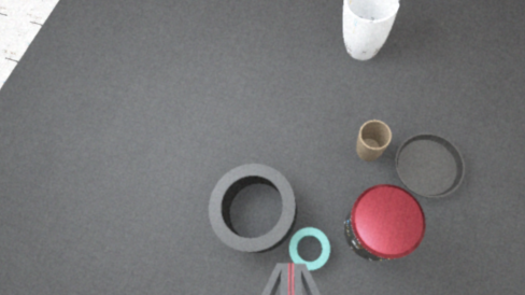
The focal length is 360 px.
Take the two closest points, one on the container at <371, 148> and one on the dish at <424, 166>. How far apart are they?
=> Approximately 0.018 m
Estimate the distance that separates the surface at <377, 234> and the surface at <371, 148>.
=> Approximately 0.116 m
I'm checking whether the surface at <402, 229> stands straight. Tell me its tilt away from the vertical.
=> Approximately 90°
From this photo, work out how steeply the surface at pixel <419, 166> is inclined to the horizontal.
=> Approximately 0°
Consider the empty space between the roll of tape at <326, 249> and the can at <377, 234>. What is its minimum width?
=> Approximately 0.023 m
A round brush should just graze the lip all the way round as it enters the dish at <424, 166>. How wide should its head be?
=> Approximately 0.083 m
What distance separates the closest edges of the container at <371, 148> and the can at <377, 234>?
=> Approximately 0.052 m
